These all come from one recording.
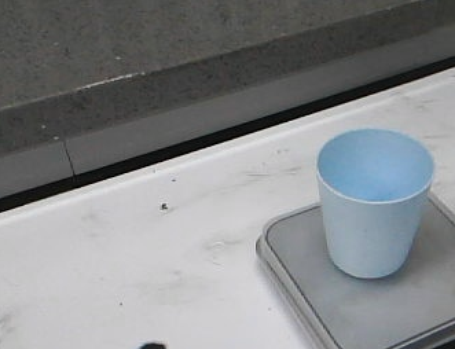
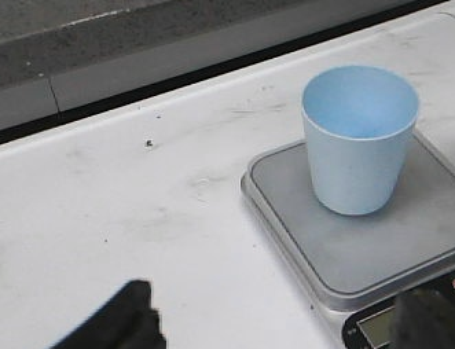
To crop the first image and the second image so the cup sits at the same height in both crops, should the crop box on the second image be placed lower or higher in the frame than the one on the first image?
higher

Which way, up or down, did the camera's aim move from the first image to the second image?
down

